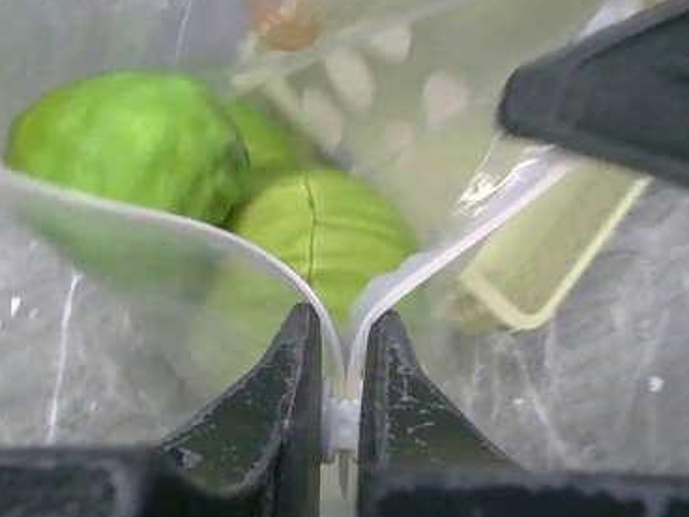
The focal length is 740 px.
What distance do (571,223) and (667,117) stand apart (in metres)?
0.28

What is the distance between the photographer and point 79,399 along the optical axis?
37.9 cm

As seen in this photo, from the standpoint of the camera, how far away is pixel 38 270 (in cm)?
39.0

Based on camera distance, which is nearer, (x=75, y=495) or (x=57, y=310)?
(x=75, y=495)

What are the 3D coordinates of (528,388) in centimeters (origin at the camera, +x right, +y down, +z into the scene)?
(11.4, 8.0, 44.8)

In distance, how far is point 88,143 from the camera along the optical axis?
0.20 meters

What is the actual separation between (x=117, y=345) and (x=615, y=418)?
0.994ft

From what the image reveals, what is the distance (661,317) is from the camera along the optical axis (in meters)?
0.49

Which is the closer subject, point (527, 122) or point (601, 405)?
point (527, 122)

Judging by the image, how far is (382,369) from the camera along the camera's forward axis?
0.12 meters

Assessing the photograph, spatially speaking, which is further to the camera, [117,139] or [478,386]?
[478,386]

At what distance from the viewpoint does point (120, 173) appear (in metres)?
0.20

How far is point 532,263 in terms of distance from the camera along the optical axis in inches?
17.00

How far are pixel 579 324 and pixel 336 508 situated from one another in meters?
0.20

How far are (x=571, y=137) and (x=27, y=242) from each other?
31.8cm

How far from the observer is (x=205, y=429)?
9.0 cm

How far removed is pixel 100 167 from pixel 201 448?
13.4cm

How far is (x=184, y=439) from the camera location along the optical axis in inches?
3.41

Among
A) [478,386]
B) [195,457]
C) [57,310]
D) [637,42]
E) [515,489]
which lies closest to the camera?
[515,489]

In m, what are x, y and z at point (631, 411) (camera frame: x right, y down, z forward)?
(0.185, 0.098, 0.463)

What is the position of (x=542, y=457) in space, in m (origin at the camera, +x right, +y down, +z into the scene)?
(0.119, 0.120, 0.438)

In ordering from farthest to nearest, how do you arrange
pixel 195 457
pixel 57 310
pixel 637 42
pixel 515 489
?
pixel 57 310, pixel 637 42, pixel 195 457, pixel 515 489

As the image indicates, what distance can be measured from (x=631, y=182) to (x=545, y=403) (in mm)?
144
